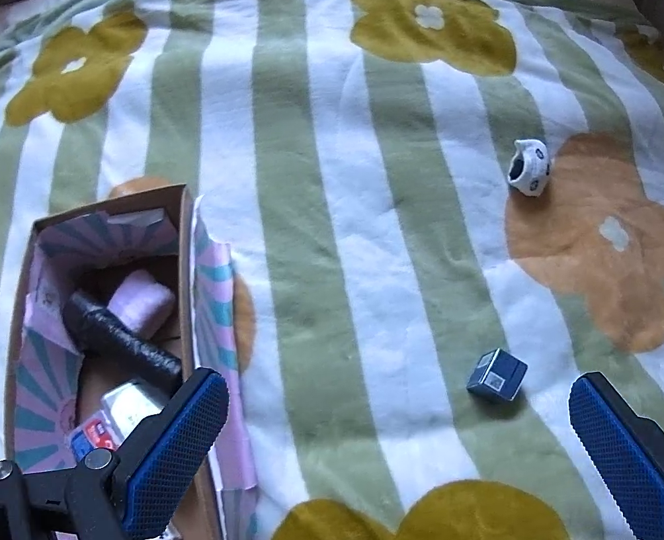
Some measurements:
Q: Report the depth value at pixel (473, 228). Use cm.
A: The depth is 45.2 centimeters.
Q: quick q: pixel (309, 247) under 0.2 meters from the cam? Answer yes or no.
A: No
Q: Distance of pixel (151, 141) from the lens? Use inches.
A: That's 18.9 inches.
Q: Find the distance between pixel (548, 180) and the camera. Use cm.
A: Close to 46.2 centimeters.
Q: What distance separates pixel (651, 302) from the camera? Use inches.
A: Roughly 15.7 inches.
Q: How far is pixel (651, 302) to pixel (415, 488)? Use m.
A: Somewhere around 0.373 meters.
